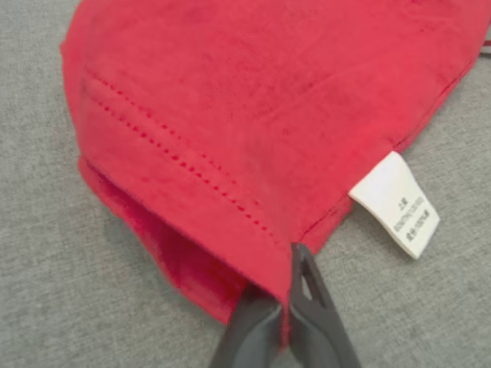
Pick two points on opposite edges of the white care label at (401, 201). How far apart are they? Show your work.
True size ≈ 3.1 cm
Opposite edges: (371, 171), (432, 233)
Apparent size = √((432 − 371)² + (233 − 171)²) = 87 px
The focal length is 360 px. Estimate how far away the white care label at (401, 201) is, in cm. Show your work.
Distance = focal length × true size / apparent size = 360 × 3.1 / 87 = 12.8 cm
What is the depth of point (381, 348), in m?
0.102
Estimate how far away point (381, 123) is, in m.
0.131
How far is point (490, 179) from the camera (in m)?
0.148
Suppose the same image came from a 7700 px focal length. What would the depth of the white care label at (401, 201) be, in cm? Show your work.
Distance = focal length × true size / apparent size = 7700 × 3.1 / 87 = 274.4 cm
